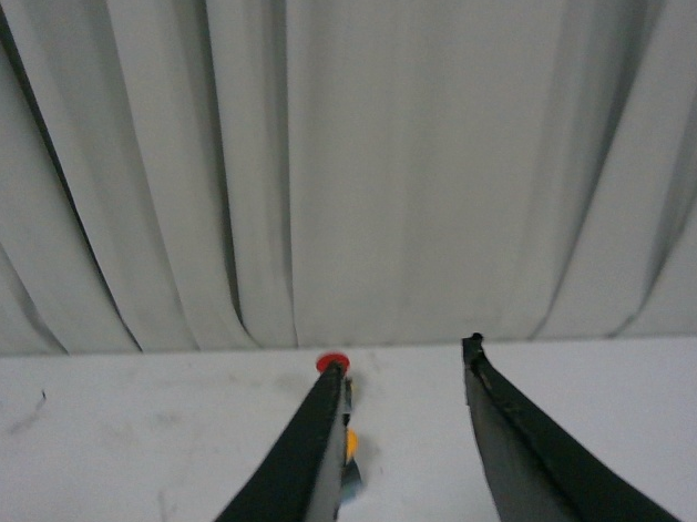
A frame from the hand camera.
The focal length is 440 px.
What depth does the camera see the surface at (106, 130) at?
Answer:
44.7 cm
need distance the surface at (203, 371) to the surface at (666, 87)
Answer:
61.9 cm
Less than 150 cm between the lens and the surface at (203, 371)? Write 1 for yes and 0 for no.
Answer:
1
